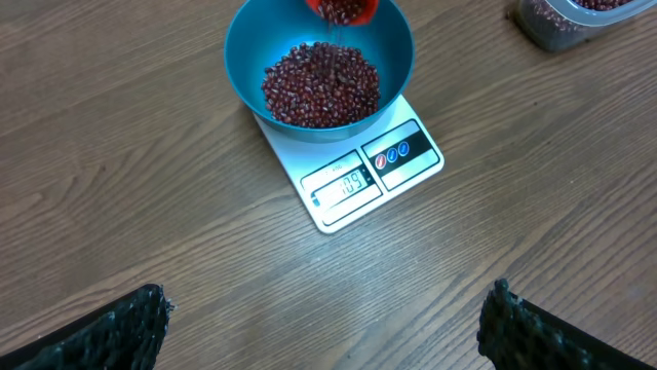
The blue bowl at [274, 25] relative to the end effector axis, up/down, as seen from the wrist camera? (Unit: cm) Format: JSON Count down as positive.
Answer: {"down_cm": -7.0}
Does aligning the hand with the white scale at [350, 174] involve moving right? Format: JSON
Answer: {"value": true}
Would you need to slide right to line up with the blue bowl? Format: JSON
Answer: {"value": false}
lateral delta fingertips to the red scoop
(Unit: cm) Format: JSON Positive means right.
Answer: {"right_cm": 2.6}
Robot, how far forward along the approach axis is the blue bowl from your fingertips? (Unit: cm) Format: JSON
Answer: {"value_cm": 30.9}
